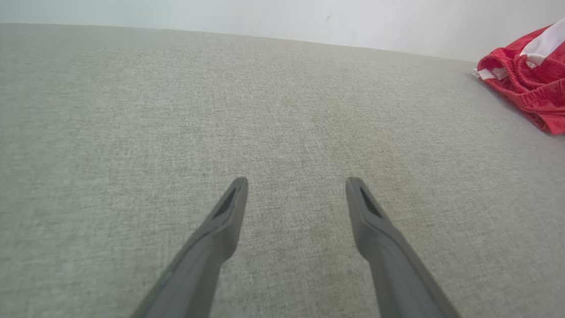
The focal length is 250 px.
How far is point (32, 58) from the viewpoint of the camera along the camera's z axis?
0.182 meters

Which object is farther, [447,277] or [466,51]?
[466,51]

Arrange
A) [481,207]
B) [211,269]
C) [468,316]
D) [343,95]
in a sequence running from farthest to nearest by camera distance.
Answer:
[343,95]
[481,207]
[468,316]
[211,269]

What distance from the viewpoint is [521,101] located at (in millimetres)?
261

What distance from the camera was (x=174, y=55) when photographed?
0.699 feet

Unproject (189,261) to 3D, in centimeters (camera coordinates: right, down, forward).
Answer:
(-2.5, 2.7, 6.5)

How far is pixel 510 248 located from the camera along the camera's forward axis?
129 mm

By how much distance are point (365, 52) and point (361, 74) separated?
101mm

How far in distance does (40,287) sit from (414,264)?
0.123 m

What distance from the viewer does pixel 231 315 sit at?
89 mm

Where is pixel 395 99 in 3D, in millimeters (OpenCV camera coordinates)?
(102, -54, 217)

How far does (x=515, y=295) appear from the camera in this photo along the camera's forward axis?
0.113 meters

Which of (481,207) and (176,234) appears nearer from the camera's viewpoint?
(176,234)

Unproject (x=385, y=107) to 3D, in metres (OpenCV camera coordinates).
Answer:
(0.086, -0.043, 0.203)

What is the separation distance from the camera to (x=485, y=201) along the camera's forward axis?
148mm

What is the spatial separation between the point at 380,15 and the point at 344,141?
454mm

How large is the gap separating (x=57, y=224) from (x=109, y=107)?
78mm

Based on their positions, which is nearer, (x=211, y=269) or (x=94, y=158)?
(x=211, y=269)

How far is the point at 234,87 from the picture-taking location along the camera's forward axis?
0.187 meters

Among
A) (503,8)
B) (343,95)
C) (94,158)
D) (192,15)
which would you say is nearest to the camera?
(94,158)

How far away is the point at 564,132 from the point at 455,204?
9.61 inches

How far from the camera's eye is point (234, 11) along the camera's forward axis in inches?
16.72

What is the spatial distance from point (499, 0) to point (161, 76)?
2.407ft
